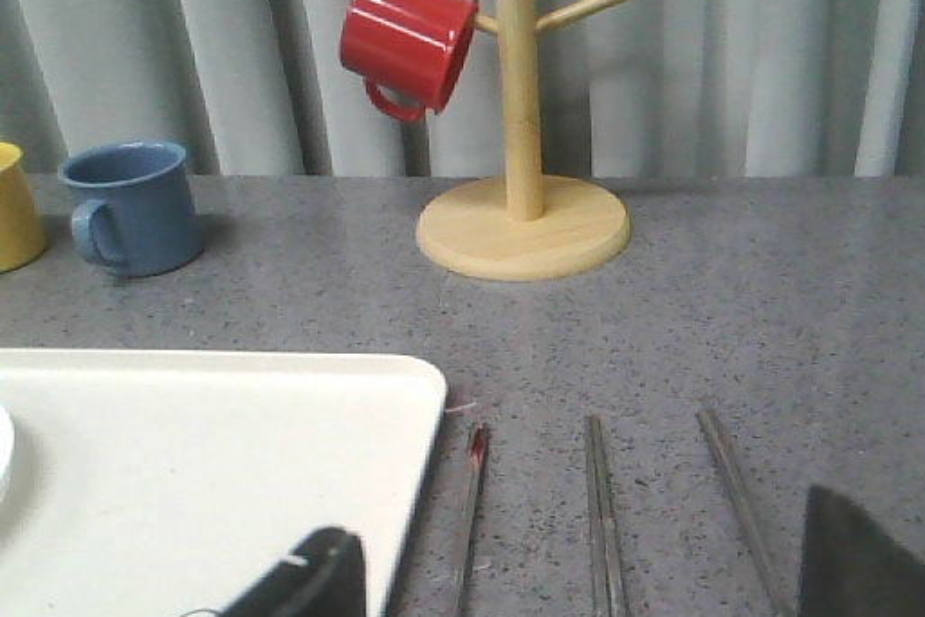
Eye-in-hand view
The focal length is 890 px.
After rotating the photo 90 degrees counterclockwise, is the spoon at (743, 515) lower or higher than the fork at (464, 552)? Higher
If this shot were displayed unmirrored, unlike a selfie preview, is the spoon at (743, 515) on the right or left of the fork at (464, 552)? Right
